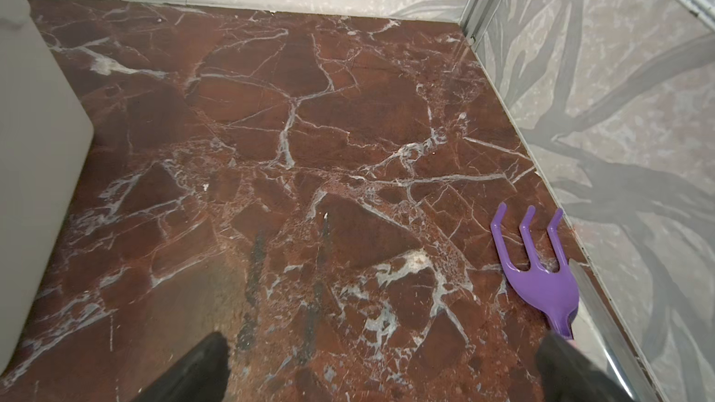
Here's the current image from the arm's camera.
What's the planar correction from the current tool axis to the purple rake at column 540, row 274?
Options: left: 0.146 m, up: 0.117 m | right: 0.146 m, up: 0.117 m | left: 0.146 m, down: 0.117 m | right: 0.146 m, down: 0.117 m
right: 0.146 m, down: 0.117 m
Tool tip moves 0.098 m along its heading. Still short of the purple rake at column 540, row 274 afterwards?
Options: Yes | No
Yes
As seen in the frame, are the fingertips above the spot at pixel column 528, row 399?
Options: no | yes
yes
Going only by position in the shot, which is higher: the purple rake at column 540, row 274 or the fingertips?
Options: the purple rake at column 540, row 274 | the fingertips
the purple rake at column 540, row 274
